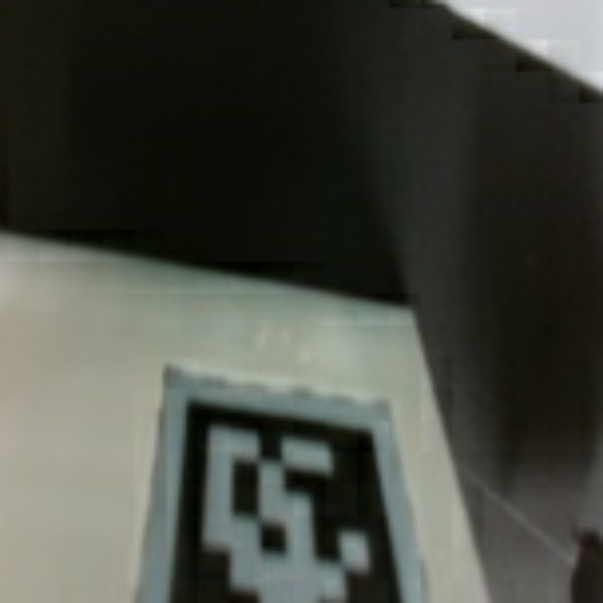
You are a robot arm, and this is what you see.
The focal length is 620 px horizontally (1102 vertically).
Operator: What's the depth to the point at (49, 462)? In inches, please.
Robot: ~2.4 inches
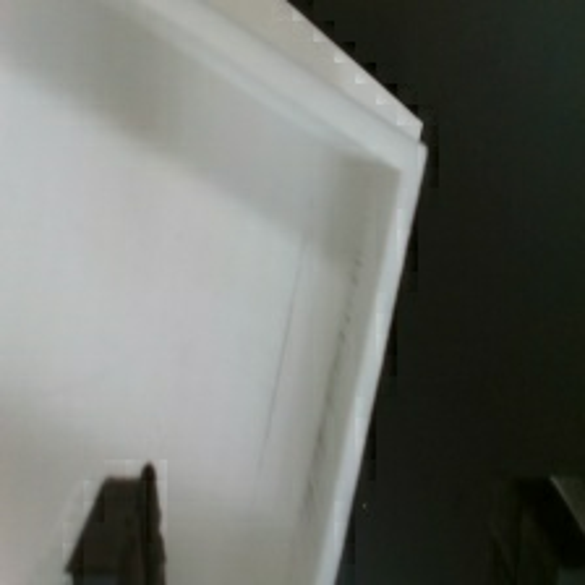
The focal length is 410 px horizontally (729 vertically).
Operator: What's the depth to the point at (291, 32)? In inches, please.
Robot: ~6.7 inches
